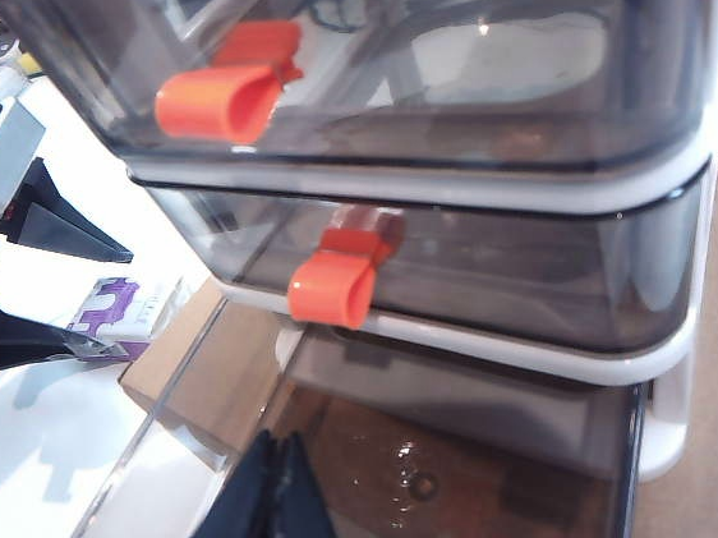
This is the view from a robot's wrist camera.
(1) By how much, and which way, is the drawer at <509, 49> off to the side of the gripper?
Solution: For the drawer at <509, 49>: 3.2 cm to the right.
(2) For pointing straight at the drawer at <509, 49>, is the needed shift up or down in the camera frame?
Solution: That's a move up.
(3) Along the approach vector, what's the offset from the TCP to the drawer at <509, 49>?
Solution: 1.9 cm ahead.
